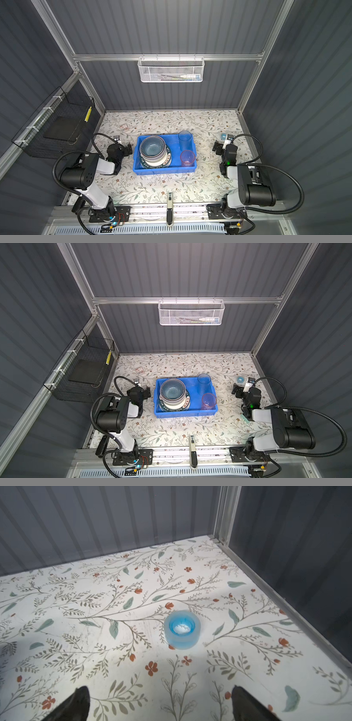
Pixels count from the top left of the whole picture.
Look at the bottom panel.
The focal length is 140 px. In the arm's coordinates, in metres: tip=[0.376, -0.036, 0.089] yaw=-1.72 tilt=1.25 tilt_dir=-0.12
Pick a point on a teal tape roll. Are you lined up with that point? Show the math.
Teal tape roll: pixel (182, 629)
Going straight down, the gripper lands at: (166, 720)
Offset right in the image ≈ 0.028 m
Offset up in the image ≈ 0.100 m
Image right, in the arm's axes = (cos(yaw), sin(yaw)) = (cos(-1.72), sin(-1.72)) = (-0.149, -0.989)
Image up, in the arm's axes = (-sin(yaw), cos(yaw)) = (0.989, -0.149)
Move = offset right * image right + offset up * image up = 0.028 * (-0.149, -0.989) + 0.100 * (0.989, -0.149) = (0.095, -0.043) m
New position = tip + move = (0.376, -0.036) + (0.095, -0.043) = (0.471, -0.079) m
Distance to move = sqrt(0.095^2 + (-0.043)^2) = 0.104 m
Lined up (within 0.02 m)? 0.104 >= 0.02, so no
